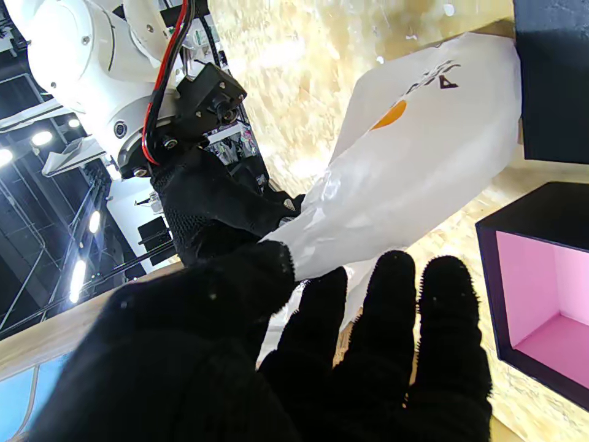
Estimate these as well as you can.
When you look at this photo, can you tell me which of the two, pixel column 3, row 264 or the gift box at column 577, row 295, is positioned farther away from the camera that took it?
Pixel column 3, row 264

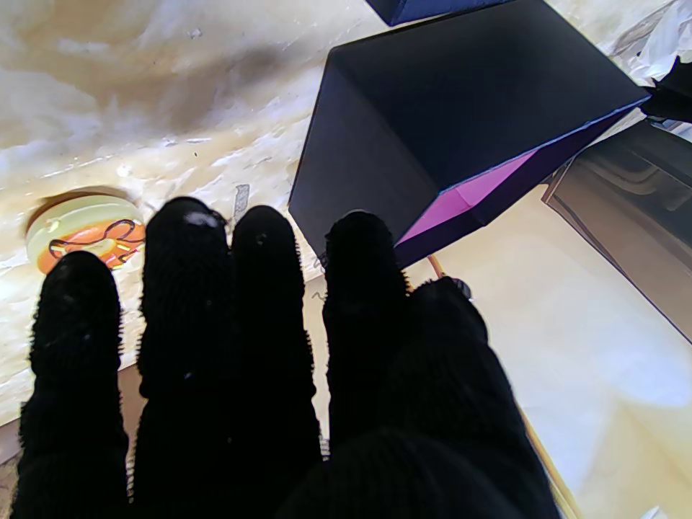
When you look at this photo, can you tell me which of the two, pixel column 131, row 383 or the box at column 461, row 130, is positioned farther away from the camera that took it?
Pixel column 131, row 383

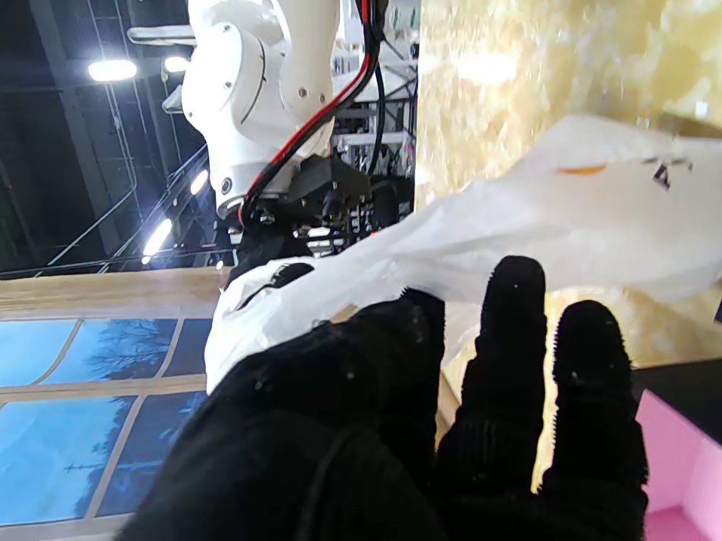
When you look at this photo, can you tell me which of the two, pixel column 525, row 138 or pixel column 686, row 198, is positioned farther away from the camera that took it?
Pixel column 525, row 138

